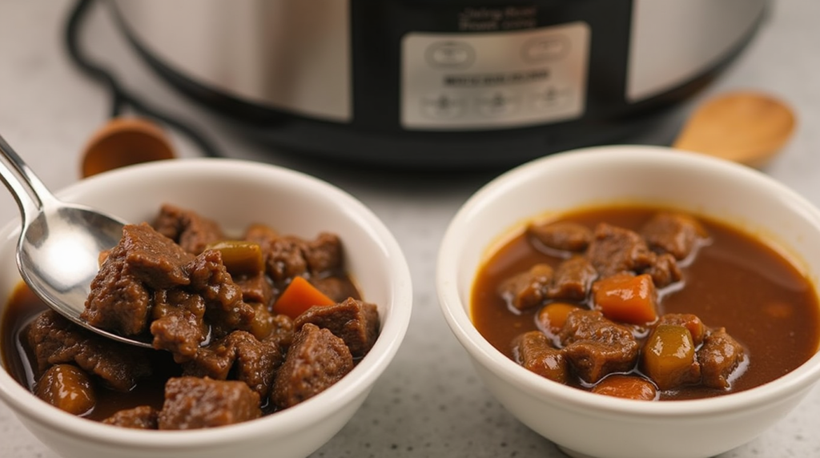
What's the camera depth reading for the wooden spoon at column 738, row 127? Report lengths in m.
0.764m.
